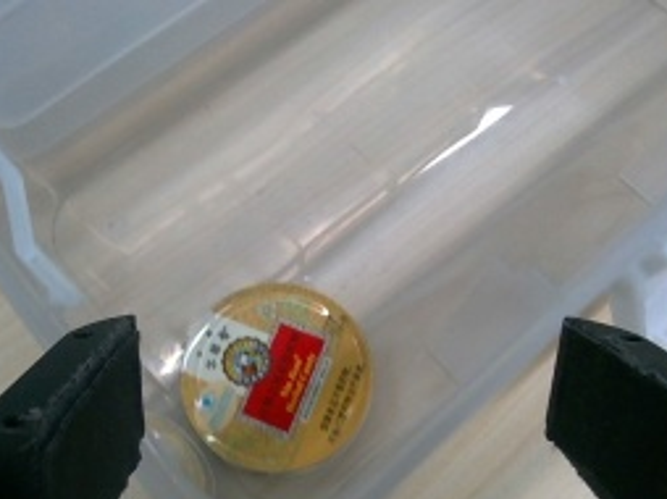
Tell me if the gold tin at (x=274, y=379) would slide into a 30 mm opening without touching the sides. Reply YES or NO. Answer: NO
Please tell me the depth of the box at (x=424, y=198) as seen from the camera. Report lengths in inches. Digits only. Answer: 10
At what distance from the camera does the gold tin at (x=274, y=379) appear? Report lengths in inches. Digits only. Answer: 8
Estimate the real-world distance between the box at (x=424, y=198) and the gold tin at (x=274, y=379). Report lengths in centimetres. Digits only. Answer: 11
